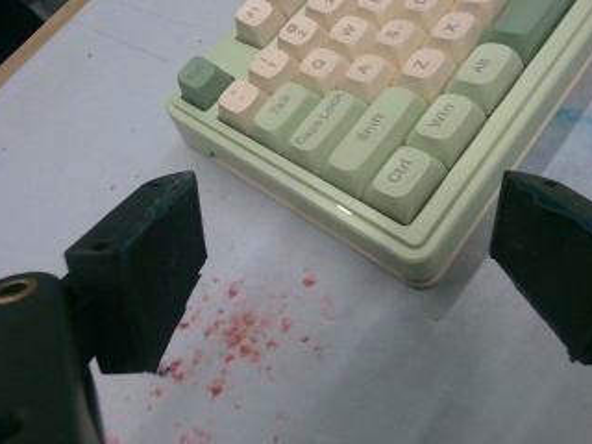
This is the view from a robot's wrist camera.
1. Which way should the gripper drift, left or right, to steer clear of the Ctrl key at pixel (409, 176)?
Left.
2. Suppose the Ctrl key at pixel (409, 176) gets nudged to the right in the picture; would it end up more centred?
No.
